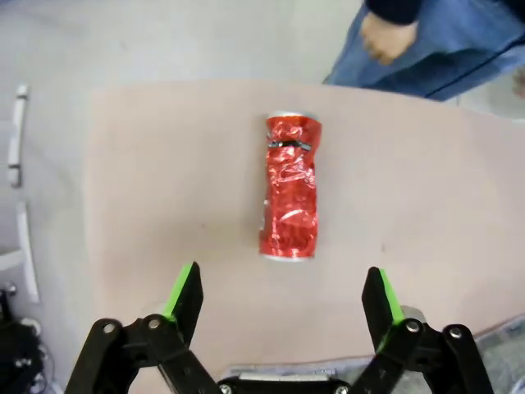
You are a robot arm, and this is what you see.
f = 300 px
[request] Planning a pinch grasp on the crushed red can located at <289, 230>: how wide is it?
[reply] 4.2 cm.
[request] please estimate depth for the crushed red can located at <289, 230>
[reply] 24.8 cm.
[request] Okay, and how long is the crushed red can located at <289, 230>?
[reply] 12.8 cm.
